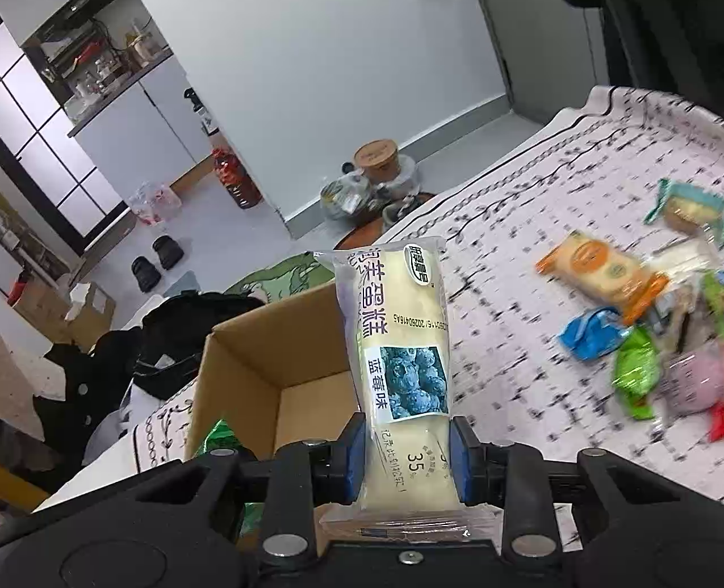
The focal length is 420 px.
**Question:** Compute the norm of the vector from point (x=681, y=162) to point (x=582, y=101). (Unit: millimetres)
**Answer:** The estimated distance from point (x=582, y=101) to point (x=681, y=162) is 911 millimetres.

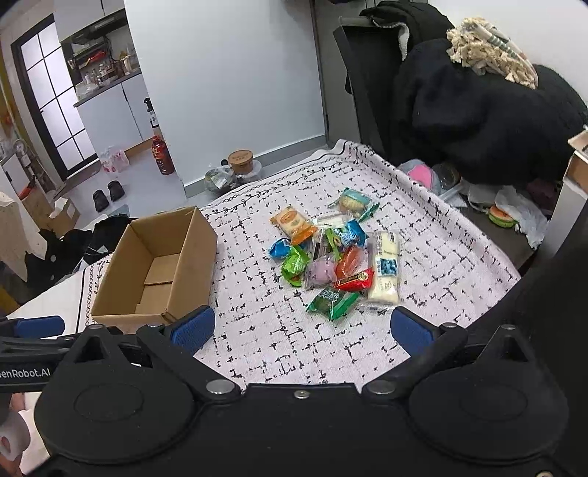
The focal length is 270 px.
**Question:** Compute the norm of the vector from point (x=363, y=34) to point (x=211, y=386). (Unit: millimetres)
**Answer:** The estimated distance from point (x=211, y=386) to point (x=363, y=34) is 634 millimetres.

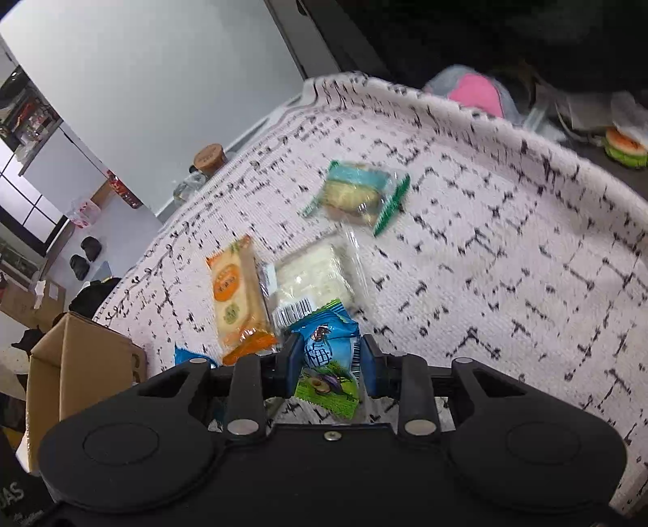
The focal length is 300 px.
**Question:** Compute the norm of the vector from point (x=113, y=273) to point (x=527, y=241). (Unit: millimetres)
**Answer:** The estimated distance from point (x=527, y=241) to point (x=113, y=273) is 1634 millimetres.

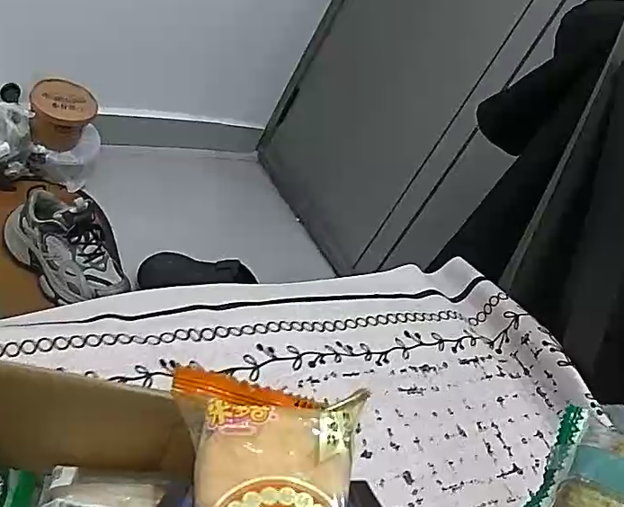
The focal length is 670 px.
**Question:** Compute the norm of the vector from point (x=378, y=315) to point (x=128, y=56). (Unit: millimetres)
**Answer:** The estimated distance from point (x=128, y=56) to point (x=378, y=315) is 1005 millimetres.

